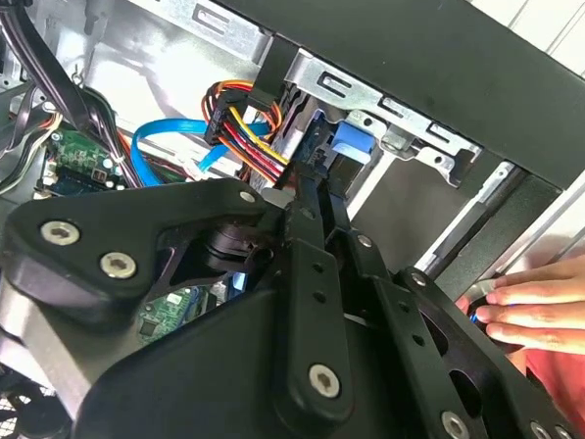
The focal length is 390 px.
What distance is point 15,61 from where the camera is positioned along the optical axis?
0.22m

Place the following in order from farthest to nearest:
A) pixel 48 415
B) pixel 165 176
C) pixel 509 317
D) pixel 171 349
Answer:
pixel 509 317, pixel 48 415, pixel 165 176, pixel 171 349

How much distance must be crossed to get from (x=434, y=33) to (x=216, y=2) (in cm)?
7.2

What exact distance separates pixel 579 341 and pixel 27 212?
429 millimetres

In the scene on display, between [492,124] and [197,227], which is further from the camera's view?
[492,124]

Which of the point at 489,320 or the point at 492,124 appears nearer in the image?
the point at 492,124

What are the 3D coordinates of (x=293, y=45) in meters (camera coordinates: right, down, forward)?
(0.000, -0.059, 0.130)

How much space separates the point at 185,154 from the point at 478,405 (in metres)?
0.23

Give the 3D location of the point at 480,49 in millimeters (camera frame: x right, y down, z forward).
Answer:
(63, -57, 130)

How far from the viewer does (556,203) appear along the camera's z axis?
37.1cm

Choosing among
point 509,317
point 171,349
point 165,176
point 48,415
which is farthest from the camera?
point 509,317

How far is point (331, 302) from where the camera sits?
0.271 feet

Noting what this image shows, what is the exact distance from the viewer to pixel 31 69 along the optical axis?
0.17 metres

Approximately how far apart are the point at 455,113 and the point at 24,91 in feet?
0.77

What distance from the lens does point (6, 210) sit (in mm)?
330

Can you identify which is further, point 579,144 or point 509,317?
point 509,317

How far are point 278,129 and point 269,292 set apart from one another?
0.493 ft

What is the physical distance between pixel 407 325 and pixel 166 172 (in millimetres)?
254

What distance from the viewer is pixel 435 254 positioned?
0.596ft

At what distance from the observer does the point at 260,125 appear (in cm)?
21.7

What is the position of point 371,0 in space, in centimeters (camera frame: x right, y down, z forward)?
(2.5, -6.9, 12.1)

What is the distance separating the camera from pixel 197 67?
29.3 centimetres

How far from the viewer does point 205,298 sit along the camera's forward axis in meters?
0.36
